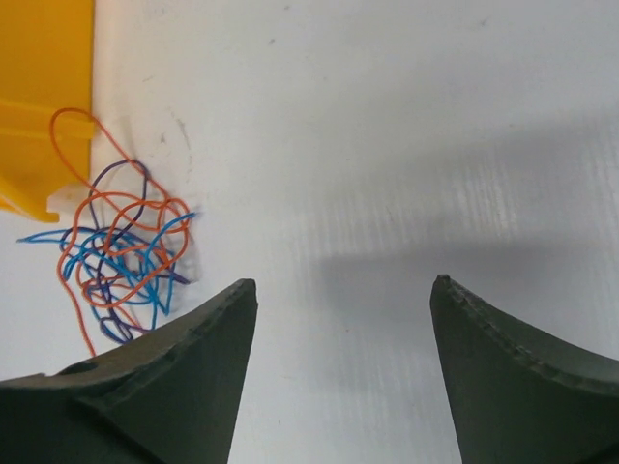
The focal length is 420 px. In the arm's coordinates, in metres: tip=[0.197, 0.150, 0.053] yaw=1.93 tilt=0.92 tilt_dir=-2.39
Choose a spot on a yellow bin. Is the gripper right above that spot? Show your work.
Yellow bin: pixel (14, 43)
Where the gripper would land: (382, 272)
Offset right in the image ≈ -0.185 m
Offset up in the image ≈ 0.113 m
Image right, in the arm's axes = (cos(yaw), sin(yaw)) = (cos(1.93), sin(1.93)) = (-0.352, 0.936)
Image up, in the arm's axes = (-sin(yaw), cos(yaw)) = (-0.936, -0.352)
Move = offset right × image right + offset up × image up = -0.185 × (-0.352, 0.936) + 0.113 × (-0.936, -0.352) = (-0.041, -0.213) m
Goal = tip + move = (0.197, 0.150) + (-0.041, -0.213) = (0.156, -0.063) m
Length of the move = √((-0.041)² + (-0.213)²) = 0.217 m
Lined up (within 0.02 m)? 0.217 ≥ 0.02, so no
